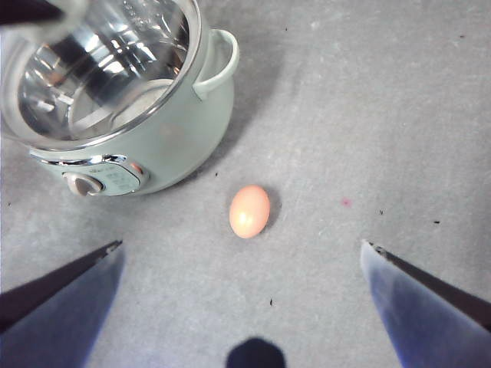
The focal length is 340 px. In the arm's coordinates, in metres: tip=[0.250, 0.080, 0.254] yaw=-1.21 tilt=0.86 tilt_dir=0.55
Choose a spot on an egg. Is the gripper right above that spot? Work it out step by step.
Egg: at (249, 211)
Going straight down, the gripper lands at: (299, 317)
Error right in the picture ≈ -0.044 m
Error up in the picture ≈ 0.100 m
Picture right, in the arm's axes = (cos(yaw), sin(yaw)) = (cos(-1.21), sin(-1.21)) = (0.353, -0.936)
Picture up, in the arm's axes = (-sin(yaw), cos(yaw)) = (0.936, 0.353)
Move = error right * picture right + error up * picture up = -0.044 * (0.353, -0.936) + 0.100 * (0.936, 0.353) = (0.078, 0.076) m
Target = tip + move = (0.250, 0.080) + (0.078, 0.076) = (0.328, 0.156) m
Length of the move = sqrt(0.078^2 + 0.076^2) = 0.109 m
Lined up (within 0.02 m)? 0.109 >= 0.02, so no
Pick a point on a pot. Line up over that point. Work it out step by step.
Pot: at (184, 129)
Going straight down, the gripper lands at: (299, 317)
Error right in the picture ≈ -0.101 m
Error up in the picture ≈ 0.171 m
Picture right, in the arm's axes = (cos(yaw), sin(yaw)) = (cos(-1.21), sin(-1.21)) = (0.353, -0.936)
Picture up, in the arm's axes = (-sin(yaw), cos(yaw)) = (0.936, 0.353)
Move = error right * picture right + error up * picture up = -0.101 * (0.353, -0.936) + 0.171 * (0.936, 0.353) = (0.124, 0.155) m
Target = tip + move = (0.250, 0.080) + (0.124, 0.155) = (0.374, 0.235) m
Length of the move = sqrt(0.124^2 + 0.155^2) = 0.198 m
Lined up before moving (within 0.02 m)? 0.198 >= 0.02, so no
